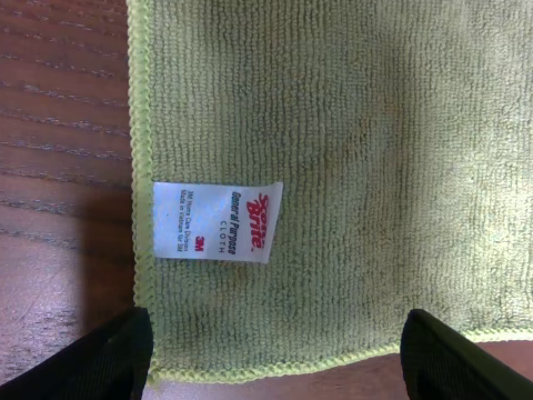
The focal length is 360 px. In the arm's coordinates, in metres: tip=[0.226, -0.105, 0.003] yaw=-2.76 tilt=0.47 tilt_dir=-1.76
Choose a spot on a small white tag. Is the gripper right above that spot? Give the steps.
Small white tag: pixel (212, 218)
Spot straight below the gripper: (262, 315)
Gap right in the image ≈ -0.014 m
Gap up in the image ≈ 0.028 m
Image right, in the arm's axes = (cos(yaw), sin(yaw)) = (cos(-2.76), sin(-2.76)) = (-0.928, -0.372)
Image up, in the arm's axes = (-sin(yaw), cos(yaw)) = (0.372, -0.928)
Move = gap right · image right + gap up · image up = -0.014 · (-0.928, -0.372) + 0.028 · (0.372, -0.928) = (0.023, -0.021) m
Goal = tip + move = (0.226, -0.105) + (0.023, -0.021) = (0.249, -0.126) m
Distance to move = √(0.023² + (-0.021)²) = 0.031 m
Lined up (within 0.02 m)? 0.031 ≥ 0.02, so no
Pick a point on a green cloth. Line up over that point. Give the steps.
Green cloth: pixel (428, 112)
Spot straight below the gripper: (262, 315)
Gap right in the image ≈ 0.054 m
Gap up in the image ≈ 0.061 m
Image right, in the arm's axes = (cos(yaw), sin(yaw)) = (cos(-2.76), sin(-2.76)) = (-0.928, -0.372)
Image up, in the arm's axes = (-sin(yaw), cos(yaw)) = (0.372, -0.928)
Move = gap right · image right + gap up · image up = 0.054 · (-0.928, -0.372) + 0.061 · (0.372, -0.928) = (-0.027, -0.077) m
Goal = tip + move = (0.226, -0.105) + (-0.027, -0.077) = (0.199, -0.182) m
Distance to move = √((-0.027)² + (-0.077)²) = 0.082 m
Lined up to begin with (within 0.02 m)? 0.082 ≥ 0.02, so no
